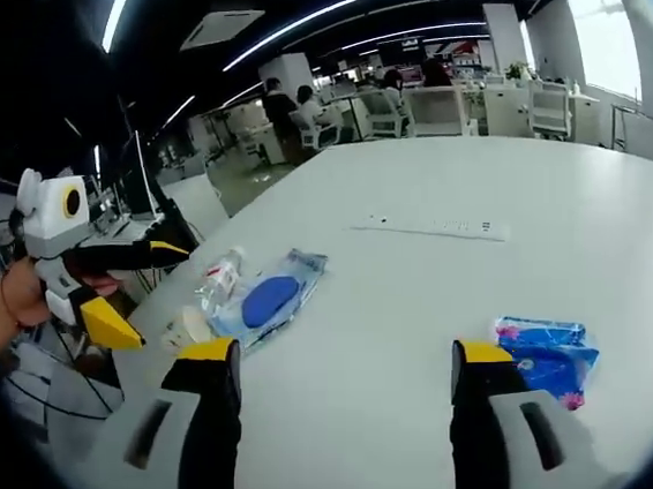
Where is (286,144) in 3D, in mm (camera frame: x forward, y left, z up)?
(3542, 635, 1548)

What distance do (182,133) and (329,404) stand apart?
549.1cm

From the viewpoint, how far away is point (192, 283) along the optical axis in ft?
1.667

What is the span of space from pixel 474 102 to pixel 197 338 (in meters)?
3.288

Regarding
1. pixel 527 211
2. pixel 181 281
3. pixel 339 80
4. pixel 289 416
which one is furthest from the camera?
pixel 339 80

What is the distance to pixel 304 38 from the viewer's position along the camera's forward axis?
3665 millimetres

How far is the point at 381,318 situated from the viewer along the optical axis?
0.295 m

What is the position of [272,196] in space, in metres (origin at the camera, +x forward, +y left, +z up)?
(0.780, 0.178, 0.157)

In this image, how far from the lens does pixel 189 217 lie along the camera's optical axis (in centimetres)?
182.6

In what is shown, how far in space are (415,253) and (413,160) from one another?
0.418m

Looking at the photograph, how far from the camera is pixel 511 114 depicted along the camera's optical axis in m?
1.843

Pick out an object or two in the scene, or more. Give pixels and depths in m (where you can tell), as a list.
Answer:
- blue packet [547, 354]
- bottle [220, 278]: 0.404 m
- pouch [261, 299]: 0.381 m

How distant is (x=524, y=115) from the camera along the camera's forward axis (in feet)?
5.717

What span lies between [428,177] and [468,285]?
364 mm

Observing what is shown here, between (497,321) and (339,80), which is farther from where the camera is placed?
(339,80)

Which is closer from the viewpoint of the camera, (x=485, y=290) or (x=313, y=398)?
(x=313, y=398)

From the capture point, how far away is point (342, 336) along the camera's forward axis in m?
0.293

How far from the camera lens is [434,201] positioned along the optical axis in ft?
1.523
